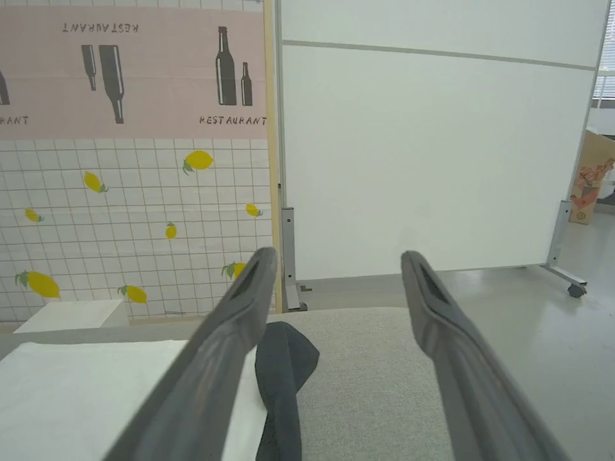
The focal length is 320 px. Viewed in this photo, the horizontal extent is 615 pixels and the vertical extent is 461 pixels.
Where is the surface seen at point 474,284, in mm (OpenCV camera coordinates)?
(727, 237, 1331)

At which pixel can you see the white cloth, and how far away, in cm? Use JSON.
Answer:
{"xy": [77, 397], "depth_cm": 35.2}

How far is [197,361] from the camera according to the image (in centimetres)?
6.6

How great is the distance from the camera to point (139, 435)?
0.052 metres

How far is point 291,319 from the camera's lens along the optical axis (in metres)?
0.513

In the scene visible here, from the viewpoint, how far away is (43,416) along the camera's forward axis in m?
0.328

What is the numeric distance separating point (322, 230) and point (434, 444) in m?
0.879

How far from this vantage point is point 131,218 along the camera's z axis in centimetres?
90.9

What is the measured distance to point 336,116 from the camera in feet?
3.382

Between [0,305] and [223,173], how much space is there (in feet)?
2.598

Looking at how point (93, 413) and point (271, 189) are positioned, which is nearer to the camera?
point (93, 413)

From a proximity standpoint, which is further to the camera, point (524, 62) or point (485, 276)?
point (485, 276)

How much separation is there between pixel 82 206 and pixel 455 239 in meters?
1.256

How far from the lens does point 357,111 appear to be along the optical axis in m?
1.032

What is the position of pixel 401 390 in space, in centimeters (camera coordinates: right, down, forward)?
(11.1, 18.9, 36.5)

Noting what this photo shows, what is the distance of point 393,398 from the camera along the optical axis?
35.1cm

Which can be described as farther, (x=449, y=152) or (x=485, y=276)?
(x=485, y=276)

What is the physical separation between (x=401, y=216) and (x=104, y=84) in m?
0.986
